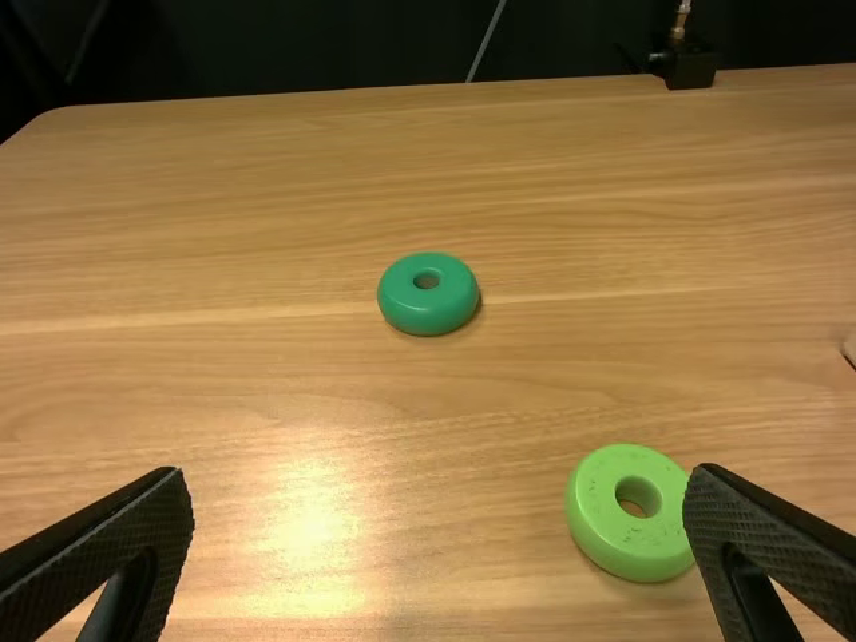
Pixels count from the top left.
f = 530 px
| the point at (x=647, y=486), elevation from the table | 1.7 cm |
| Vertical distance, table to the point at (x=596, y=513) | 2.0 cm |
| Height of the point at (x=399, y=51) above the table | 2.2 cm |
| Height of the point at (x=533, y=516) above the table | 0.0 cm |
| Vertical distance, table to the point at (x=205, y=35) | 5.1 cm |
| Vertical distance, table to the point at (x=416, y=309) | 1.7 cm |
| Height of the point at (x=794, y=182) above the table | 0.0 cm |
